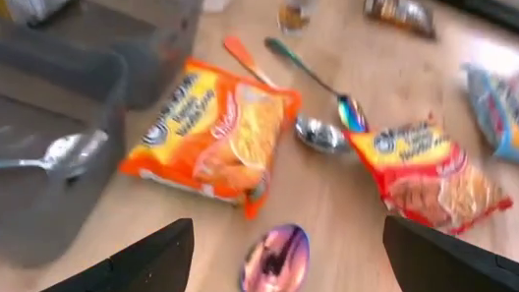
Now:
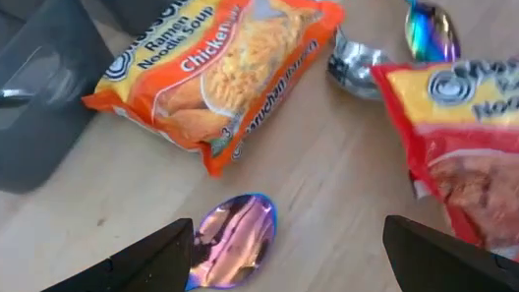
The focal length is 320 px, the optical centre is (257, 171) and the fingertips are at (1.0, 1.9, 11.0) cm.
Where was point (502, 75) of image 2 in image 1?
[405, 136]
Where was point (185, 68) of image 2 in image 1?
[215, 135]
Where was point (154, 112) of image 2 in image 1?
[198, 170]
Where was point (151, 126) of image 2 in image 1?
[192, 182]
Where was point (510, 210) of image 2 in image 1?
[437, 208]
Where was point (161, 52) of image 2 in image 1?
[188, 123]
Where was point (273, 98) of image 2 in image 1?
[276, 156]
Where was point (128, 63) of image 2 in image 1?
[164, 131]
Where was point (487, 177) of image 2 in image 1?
[421, 191]
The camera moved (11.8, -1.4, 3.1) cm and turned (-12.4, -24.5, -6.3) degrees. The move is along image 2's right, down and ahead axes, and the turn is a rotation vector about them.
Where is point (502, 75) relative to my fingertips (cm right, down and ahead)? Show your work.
Same point in image 1: (405, 136)
Lens distortion: small
Corrected for the turn = (405, 136) rotated by (12.4, 24.5, 6.3) degrees = (657, 67)
Disparity in x = 657 - 502 = 155 px
Pixels from centre = 657 - 257 = 400 px
Depth = (focal length * move right - pixels from centre * move ahead) / disparity = (320 * 11.8 - 400 * 3.1) / 155 = (3776 - 1240) / 155 = 2536 / 155 = 16.4 cm
Right of the camera ~ 12.8 cm
Down from the camera ~ -5.0 cm
Offset = (right, down, depth) - fingertips = (12.8, -5.0, 16.4) - (1.0, 1.9, 11.0) = (11.8, -6.9, 5.4) cm
Between the fingers? no
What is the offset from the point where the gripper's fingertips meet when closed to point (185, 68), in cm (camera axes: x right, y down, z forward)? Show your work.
Same point in image 1: (215, 135)
Lens distortion: small
Corrected for the turn = (215, 135) rotated by (12.4, 24.5, 6.3) degrees = (366, 61)
Disparity in x = 366 - 185 = 181 px
Pixels from centre = 366 - 257 = 109 px
Depth = (focal length * move right - pixels from centre * move ahead) / disparity = (320 * 11.8 - 109 * 3.1) / 181 = (3776 - 337.9) / 181 = 3438.1 / 181 = 19.0 cm
Right of the camera = (x - centre x) * depth / focal length = (185 - 257) * 19.0 / 320 = -4.3 cm
Down from the camera = (y - centre y) * depth / focal length = (68 - 171) * 19.0 / 320 = -6.1 cm
Offset = (right, down, depth) - fingertips = (-4.3, -6.1, 19.0) - (1.0, 1.9, 11.0) = (-5.3, -8.0, 8.0) cm
Between the fingers? no
